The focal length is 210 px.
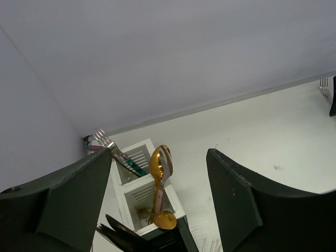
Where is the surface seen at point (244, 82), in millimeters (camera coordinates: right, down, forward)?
(260, -155, 671)

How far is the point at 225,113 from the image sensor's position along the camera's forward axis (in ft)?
2.162

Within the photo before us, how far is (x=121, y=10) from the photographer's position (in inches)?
17.05

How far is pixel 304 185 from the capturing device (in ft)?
1.579

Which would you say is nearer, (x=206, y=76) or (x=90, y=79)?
(x=90, y=79)

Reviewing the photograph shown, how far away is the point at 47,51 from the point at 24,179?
0.931 feet

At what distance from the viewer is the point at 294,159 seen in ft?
1.721

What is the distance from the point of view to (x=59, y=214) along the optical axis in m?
0.078

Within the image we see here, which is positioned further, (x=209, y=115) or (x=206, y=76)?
(x=209, y=115)

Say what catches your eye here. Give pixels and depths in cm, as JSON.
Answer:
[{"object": "black container", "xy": [173, 239], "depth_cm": 35.2}, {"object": "white container", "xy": [138, 182], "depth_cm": 40.1}, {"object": "teal-handled fork", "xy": [135, 166], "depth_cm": 46.1}]

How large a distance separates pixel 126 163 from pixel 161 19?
33.4cm

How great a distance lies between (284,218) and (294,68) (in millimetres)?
774

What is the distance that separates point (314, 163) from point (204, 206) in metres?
0.304

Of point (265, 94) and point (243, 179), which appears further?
point (265, 94)

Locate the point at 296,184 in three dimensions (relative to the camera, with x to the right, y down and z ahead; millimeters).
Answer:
(311, 132, 484)

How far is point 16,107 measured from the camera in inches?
15.01

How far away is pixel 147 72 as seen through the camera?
0.562 meters

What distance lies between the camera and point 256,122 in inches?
24.36
